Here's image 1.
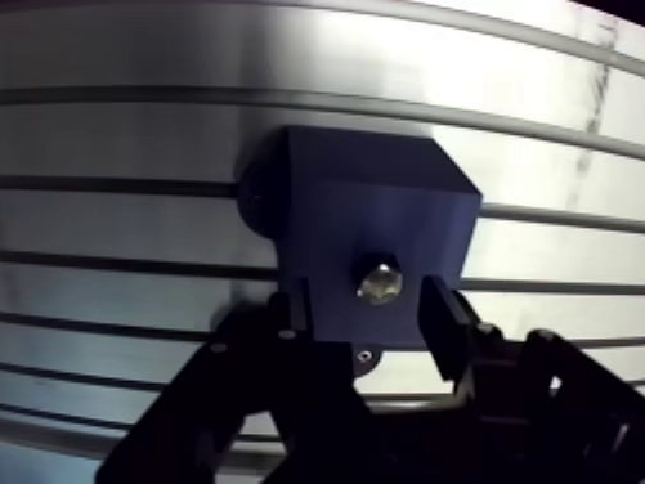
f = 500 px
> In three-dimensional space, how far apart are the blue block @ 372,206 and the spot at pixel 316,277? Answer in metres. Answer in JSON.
{"answer_m": 0.036}
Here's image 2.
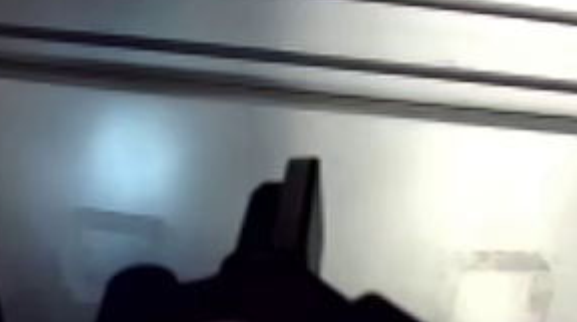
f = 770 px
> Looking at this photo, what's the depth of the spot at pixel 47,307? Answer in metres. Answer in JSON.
{"answer_m": 0.634}
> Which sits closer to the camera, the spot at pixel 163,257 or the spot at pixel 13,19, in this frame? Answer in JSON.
{"answer": "spot at pixel 13,19"}
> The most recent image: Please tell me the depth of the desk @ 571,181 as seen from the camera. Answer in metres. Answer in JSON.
{"answer_m": 0.534}
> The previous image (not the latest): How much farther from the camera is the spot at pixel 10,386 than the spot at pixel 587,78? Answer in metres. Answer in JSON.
{"answer_m": 0.080}
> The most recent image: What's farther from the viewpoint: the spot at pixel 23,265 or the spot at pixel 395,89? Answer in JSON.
{"answer": "spot at pixel 23,265"}
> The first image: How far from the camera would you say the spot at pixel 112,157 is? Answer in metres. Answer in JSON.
{"answer_m": 0.235}
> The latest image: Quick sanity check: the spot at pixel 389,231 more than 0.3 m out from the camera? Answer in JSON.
{"answer": true}
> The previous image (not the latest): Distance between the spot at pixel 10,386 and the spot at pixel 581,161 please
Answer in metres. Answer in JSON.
{"answer_m": 0.423}
